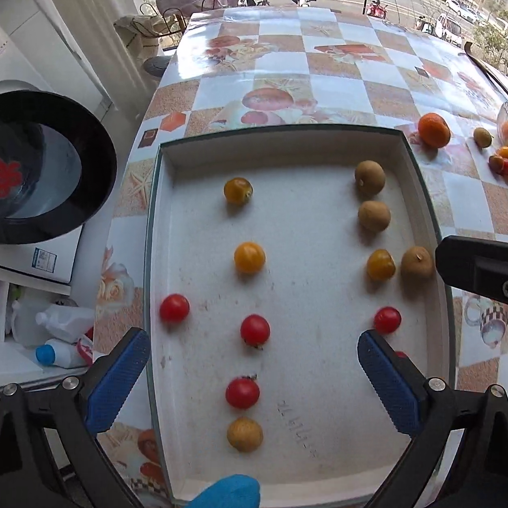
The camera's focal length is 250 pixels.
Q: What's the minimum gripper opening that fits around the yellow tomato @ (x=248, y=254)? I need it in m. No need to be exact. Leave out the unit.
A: 0.02
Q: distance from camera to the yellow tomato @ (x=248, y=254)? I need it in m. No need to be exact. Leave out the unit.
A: 0.17
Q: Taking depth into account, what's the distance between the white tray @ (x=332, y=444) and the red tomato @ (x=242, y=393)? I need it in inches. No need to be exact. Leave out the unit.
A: 3
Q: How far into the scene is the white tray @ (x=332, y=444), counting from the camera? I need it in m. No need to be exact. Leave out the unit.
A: 0.14
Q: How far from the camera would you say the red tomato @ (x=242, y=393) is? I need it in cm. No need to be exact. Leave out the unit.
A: 14
